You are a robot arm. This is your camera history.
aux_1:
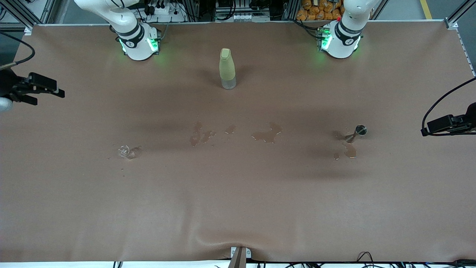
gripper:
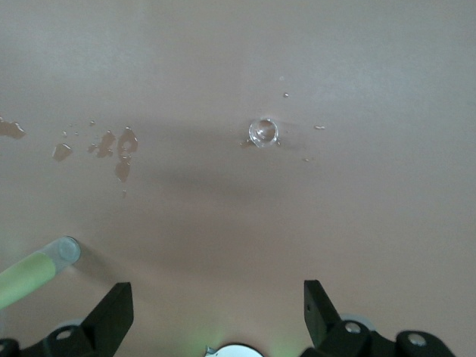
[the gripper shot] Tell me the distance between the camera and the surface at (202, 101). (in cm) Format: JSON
{"estimate_cm": 58.3}
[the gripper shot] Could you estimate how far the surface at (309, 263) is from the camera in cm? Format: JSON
{"estimate_cm": 62.4}
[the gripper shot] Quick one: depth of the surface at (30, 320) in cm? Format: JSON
{"estimate_cm": 82.6}
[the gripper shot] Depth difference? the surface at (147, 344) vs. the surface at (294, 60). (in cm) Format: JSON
{"estimate_cm": 23.3}
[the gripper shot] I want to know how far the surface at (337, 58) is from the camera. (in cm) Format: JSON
{"estimate_cm": 51.9}
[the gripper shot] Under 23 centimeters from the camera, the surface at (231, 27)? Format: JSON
{"estimate": false}
